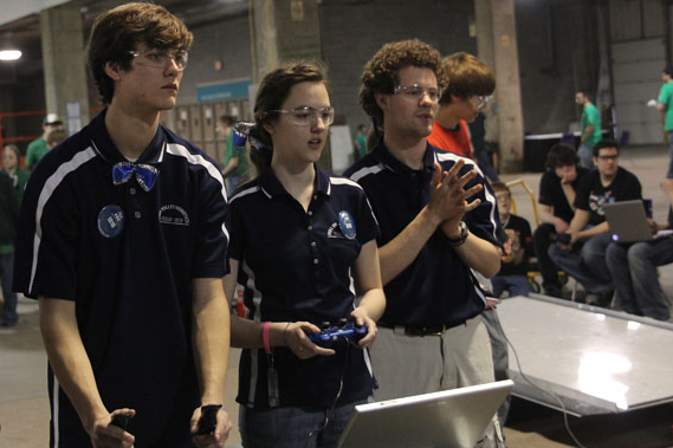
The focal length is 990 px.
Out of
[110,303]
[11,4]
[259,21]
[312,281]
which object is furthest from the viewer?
[11,4]

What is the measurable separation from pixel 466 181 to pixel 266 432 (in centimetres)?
88

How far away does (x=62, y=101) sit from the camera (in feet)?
61.6

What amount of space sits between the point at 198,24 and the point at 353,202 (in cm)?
2768

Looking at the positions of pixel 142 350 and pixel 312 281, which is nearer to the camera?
pixel 142 350

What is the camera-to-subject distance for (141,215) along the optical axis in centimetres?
214

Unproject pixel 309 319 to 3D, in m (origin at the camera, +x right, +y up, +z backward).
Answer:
(-0.07, -0.25, -2.56)

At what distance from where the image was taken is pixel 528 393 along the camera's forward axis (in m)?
5.14

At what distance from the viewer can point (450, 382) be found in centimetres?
306

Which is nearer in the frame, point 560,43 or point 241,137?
point 241,137

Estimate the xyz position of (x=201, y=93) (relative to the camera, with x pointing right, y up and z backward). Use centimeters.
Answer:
(-396, 382, -2901)

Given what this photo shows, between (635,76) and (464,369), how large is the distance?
27499 millimetres

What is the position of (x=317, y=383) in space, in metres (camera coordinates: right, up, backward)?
(-0.05, -0.41, -2.55)

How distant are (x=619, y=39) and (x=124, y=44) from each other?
1134 inches

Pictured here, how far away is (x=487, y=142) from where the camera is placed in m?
21.4

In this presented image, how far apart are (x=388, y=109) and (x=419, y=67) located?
0.15m

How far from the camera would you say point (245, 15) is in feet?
89.2

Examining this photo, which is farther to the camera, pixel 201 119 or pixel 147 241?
pixel 201 119

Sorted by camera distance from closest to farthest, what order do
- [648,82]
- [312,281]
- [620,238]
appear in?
[312,281]
[620,238]
[648,82]

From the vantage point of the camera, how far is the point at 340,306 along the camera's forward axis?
2.59 meters

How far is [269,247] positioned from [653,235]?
5345 mm

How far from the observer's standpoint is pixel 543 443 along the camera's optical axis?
16.9 ft

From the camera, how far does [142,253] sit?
2.13 metres
